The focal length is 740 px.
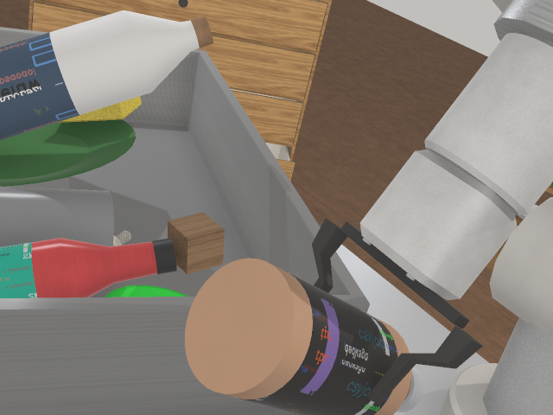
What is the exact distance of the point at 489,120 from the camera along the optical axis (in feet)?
1.18

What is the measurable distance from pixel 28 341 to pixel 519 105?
1.173ft

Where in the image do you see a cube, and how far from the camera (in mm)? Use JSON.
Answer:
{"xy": [196, 242], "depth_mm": 644}

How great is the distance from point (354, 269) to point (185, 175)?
264 millimetres

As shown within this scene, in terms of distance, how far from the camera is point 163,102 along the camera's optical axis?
1087mm

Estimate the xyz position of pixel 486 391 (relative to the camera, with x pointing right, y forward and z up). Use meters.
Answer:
(0.186, 0.657, -0.163)

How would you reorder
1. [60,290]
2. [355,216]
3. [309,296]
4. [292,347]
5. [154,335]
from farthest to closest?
[355,216] > [60,290] > [154,335] > [309,296] > [292,347]

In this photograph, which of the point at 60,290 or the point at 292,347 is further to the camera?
the point at 60,290

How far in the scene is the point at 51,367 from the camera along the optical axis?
53.0 cm

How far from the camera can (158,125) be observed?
3.605 ft

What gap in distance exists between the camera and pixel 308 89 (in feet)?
7.87

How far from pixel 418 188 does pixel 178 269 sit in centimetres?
45.0

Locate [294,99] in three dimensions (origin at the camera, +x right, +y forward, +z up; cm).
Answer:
(5.8, 241.3, 35.0)

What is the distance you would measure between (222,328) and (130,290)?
1.211 feet

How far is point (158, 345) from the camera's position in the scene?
0.55 metres

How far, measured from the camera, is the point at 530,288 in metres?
0.57

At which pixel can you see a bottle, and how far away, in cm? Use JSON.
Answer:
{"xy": [78, 266], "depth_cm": 61.3}

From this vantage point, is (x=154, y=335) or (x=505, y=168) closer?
(x=505, y=168)

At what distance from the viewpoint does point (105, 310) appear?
20.44 inches
